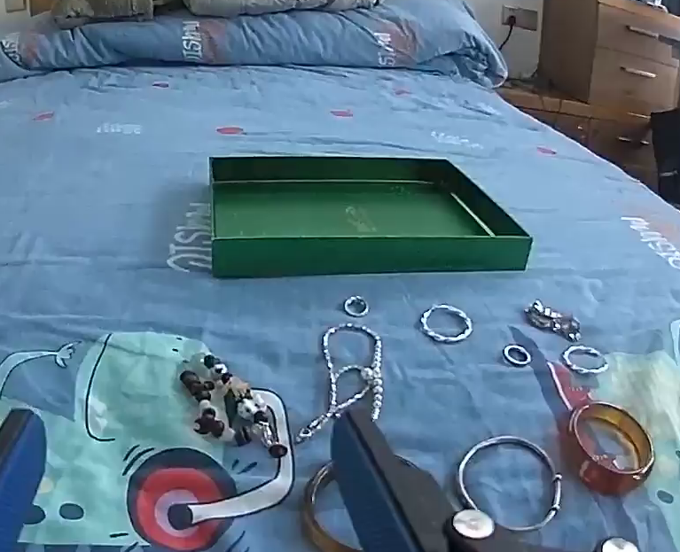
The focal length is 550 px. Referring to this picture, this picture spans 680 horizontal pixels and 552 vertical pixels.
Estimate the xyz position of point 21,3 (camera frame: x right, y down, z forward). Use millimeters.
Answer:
(-1143, -1063, 1620)

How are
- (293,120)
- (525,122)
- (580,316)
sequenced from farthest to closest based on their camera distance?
(525,122) > (293,120) > (580,316)

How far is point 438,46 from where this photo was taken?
149.5 cm

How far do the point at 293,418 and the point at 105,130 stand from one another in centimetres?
65.8

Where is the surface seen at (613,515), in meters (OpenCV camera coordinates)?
(0.179, 0.142, 0.285)

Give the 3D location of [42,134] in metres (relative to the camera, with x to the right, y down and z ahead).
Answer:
(-0.481, -0.241, 0.782)

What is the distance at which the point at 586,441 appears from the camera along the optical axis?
33.4 cm

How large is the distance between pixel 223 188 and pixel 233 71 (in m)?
0.825

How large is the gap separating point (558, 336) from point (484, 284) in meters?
0.085

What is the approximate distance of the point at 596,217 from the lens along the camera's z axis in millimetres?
667

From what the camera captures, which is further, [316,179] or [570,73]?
[570,73]

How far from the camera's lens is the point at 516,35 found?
6.672ft

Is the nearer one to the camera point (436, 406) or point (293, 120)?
point (436, 406)

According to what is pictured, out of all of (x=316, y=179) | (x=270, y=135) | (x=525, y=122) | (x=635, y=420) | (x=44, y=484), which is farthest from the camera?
(x=525, y=122)

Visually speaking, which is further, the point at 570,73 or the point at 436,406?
the point at 570,73

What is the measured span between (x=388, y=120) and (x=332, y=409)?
2.452ft

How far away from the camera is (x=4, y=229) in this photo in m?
0.485

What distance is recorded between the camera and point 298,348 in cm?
38.6

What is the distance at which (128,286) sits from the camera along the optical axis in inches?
16.54

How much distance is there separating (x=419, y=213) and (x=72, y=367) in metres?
0.398

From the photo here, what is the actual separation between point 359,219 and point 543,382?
0.268m

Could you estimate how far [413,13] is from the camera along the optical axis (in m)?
1.502

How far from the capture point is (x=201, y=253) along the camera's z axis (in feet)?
1.552
